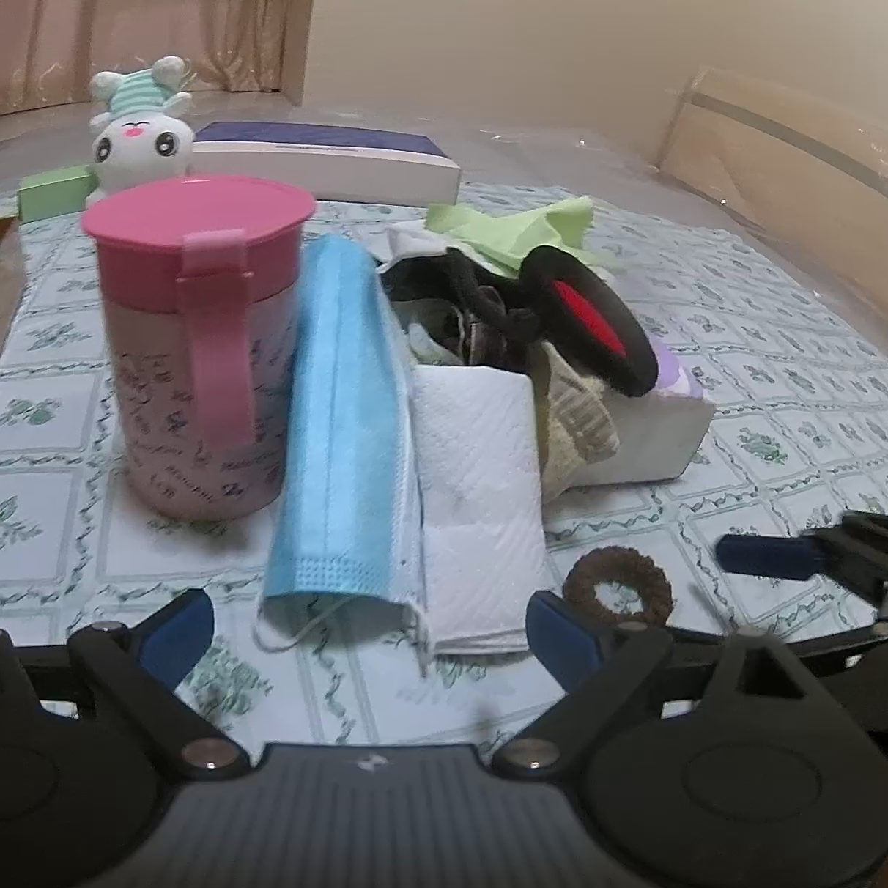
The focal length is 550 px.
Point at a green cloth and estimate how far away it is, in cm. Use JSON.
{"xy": [502, 239], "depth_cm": 32.3}
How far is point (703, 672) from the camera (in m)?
0.077
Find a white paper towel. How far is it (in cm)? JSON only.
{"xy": [486, 557], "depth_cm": 20.5}
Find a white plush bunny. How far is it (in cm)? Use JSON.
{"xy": [143, 140], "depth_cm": 48.1}
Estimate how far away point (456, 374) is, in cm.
22.3
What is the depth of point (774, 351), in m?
0.501
